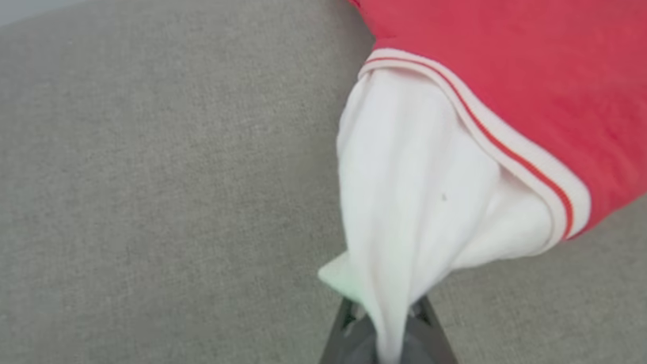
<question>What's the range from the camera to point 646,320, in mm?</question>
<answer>159 mm</answer>
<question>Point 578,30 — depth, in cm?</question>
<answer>20.3 cm</answer>
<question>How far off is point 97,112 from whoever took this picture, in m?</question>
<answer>0.269 m</answer>
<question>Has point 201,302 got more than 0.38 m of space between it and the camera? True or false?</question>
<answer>false</answer>
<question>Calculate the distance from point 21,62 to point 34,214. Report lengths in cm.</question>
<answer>12.2 cm</answer>
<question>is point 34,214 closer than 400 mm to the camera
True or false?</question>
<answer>true</answer>
